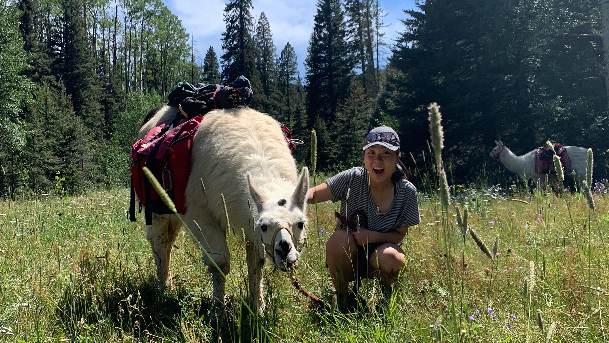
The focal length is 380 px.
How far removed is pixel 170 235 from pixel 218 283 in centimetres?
130

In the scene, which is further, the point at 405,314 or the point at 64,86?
the point at 64,86

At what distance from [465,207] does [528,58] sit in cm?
1618

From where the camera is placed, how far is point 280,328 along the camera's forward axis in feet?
8.50

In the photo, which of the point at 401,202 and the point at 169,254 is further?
the point at 169,254

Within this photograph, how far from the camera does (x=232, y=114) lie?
3.76 metres

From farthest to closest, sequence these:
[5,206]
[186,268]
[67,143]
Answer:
1. [67,143]
2. [5,206]
3. [186,268]

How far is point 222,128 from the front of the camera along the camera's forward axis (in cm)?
351

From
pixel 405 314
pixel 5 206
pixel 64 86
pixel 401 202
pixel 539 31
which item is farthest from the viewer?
pixel 64 86

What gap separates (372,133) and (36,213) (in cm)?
588

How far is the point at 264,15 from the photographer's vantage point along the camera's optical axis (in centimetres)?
5222

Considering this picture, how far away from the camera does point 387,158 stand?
3.03 m

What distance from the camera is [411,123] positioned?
1703cm

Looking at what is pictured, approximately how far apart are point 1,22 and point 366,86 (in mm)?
30170

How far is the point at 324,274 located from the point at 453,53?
15.9 meters

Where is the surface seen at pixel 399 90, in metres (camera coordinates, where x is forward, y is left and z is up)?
(18.50, -4.63, 3.96)

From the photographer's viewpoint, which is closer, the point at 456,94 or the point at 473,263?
the point at 473,263

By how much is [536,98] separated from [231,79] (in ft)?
103

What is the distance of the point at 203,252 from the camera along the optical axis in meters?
3.35

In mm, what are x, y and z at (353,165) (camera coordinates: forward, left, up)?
(17406, -2270, 285)

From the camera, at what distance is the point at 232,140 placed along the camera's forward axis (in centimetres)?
337

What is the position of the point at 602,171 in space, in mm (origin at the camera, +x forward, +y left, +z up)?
(12625, -9958, 5)

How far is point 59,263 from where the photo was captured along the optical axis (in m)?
2.74
